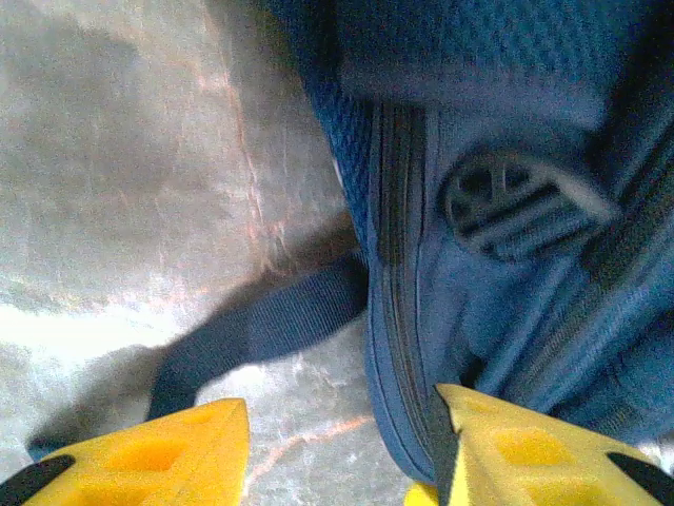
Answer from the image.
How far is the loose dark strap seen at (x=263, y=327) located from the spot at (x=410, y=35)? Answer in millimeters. About 109 mm, straight-line.
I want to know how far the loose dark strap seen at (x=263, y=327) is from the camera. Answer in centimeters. About 15.6 cm from the camera.
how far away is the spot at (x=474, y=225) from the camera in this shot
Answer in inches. Around 4.2 in.
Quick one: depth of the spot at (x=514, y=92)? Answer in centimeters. 8.9 cm.
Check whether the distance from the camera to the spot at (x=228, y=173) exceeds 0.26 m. no
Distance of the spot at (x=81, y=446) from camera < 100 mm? yes
